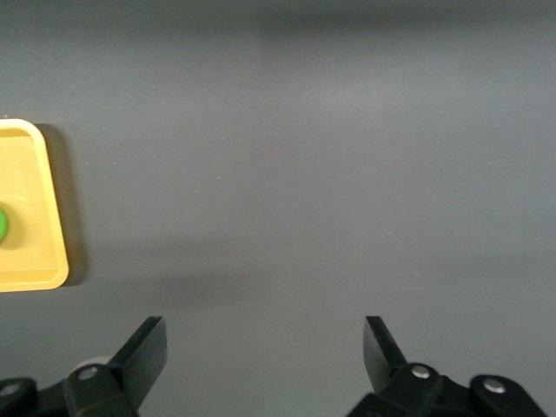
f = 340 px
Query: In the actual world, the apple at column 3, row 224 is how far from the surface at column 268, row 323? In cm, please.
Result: 45.5 cm
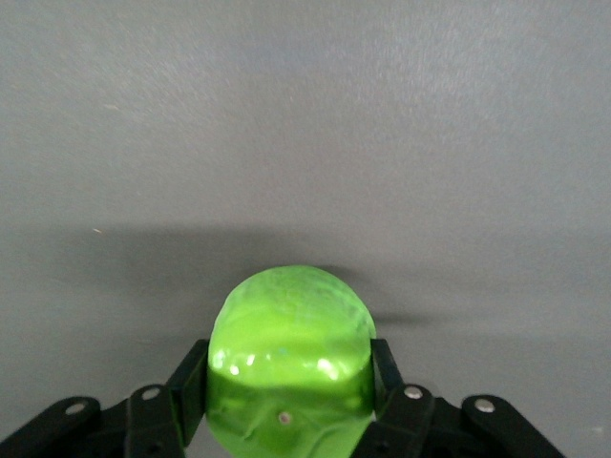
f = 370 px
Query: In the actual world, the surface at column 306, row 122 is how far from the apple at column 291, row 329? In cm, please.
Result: 10.1 cm
